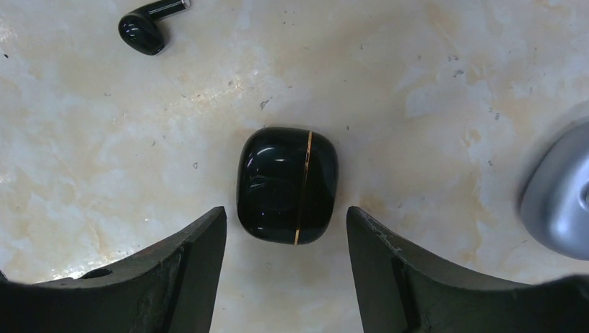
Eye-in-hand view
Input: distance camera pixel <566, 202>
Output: 0.127 m
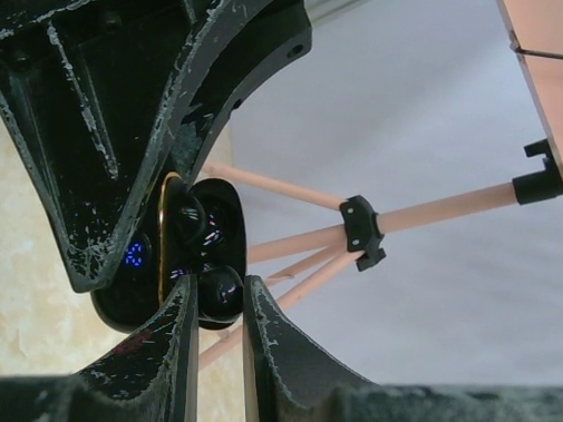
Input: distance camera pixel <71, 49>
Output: 0.139 m
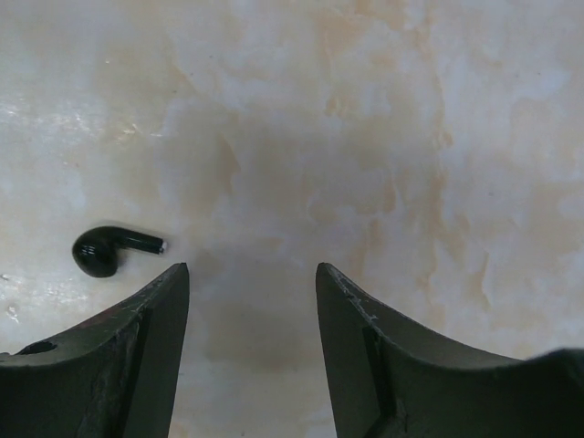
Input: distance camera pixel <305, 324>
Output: 0.168 m
